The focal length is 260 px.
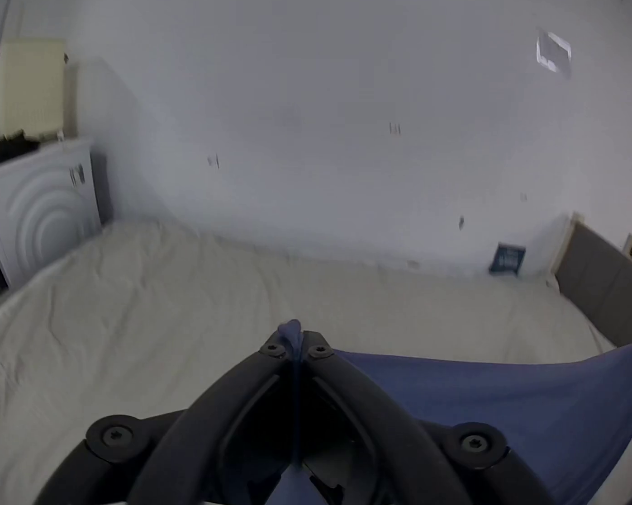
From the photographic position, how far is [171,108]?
2.579ft

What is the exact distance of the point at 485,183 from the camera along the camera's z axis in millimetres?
824

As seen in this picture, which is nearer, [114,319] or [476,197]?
[114,319]

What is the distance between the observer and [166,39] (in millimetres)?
638

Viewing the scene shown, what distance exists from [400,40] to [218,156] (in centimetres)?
77.3

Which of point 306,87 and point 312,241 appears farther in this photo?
point 312,241

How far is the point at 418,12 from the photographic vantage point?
0.551m

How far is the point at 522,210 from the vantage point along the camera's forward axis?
0.850 metres

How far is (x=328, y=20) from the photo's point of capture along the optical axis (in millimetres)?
602

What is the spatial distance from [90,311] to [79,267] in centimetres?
22.7

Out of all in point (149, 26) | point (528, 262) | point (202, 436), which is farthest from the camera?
point (528, 262)

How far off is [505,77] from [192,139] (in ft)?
3.980

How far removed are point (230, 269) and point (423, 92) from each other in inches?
33.50

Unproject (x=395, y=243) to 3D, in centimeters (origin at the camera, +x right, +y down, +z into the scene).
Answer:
(30.8, -2.9, 97.0)

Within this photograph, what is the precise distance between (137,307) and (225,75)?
31.42 inches

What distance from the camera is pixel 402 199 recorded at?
0.886m

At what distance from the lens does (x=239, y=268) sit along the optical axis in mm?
763

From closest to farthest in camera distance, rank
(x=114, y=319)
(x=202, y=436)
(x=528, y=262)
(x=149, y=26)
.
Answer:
(x=202, y=436) < (x=114, y=319) < (x=149, y=26) < (x=528, y=262)

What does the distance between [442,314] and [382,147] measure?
0.569 metres

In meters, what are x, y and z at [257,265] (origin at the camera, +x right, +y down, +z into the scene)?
(-0.183, 0.042, 0.798)

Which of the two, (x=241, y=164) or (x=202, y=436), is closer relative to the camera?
(x=202, y=436)

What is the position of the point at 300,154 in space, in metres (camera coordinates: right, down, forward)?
(-0.053, -0.338, 0.843)

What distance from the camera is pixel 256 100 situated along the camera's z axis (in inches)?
29.93
